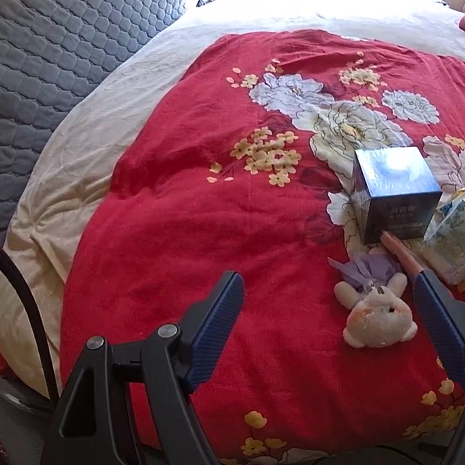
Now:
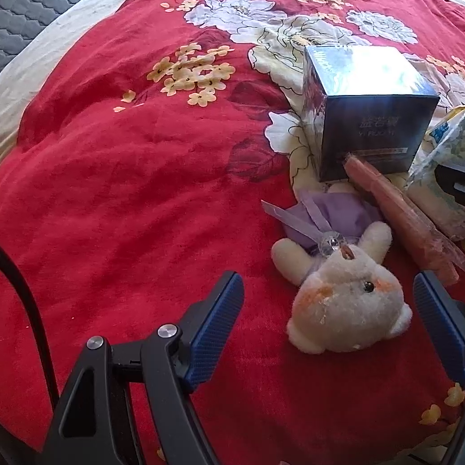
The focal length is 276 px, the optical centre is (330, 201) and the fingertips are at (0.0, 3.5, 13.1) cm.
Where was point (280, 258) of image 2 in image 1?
[339, 293]
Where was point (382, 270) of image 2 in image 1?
[400, 300]
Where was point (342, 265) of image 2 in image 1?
[377, 296]
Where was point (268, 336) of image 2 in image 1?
[330, 339]
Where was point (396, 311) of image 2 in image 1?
[407, 325]
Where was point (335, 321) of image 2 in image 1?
[372, 327]
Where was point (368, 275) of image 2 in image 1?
[391, 302]
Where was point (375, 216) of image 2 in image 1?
[398, 269]
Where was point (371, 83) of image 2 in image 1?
[399, 183]
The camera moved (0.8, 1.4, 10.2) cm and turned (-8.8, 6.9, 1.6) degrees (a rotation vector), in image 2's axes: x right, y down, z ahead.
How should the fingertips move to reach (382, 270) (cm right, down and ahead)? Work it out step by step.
Same point in image 1: (400, 300)
Lens distortion: too large to triangulate
Depth by eye ≈ 12.9 cm
Right of the camera = (x − centre x) × depth ÷ focal length = (382 − 330) × 12.9 ÷ 276 = 2.4 cm
Down from the camera = (y − centre y) × depth ÷ focal length = (270 − 201) × 12.9 ÷ 276 = 3.2 cm
Offset = (right, down, depth) − fingertips = (2.4, 3.2, 12.9) − (0.0, 3.5, 13.1) = (2.4, -0.3, -0.2) cm
Between the fingers? maybe
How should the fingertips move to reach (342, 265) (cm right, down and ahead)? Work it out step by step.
Same point in image 1: (377, 296)
Lens distortion: too large to triangulate
Depth by eye ≈ 12.1 cm
Right of the camera = (x − centre x) × depth ÷ focal length = (342 − 330) × 12.1 ÷ 276 = 0.5 cm
Down from the camera = (y − centre y) × depth ÷ focal length = (265 − 201) × 12.1 ÷ 276 = 2.8 cm
Offset = (right, down, depth) − fingertips = (0.5, 2.8, 12.1) − (0.0, 3.5, 13.1) = (0.5, -0.7, -1.0) cm
Between the fingers? yes
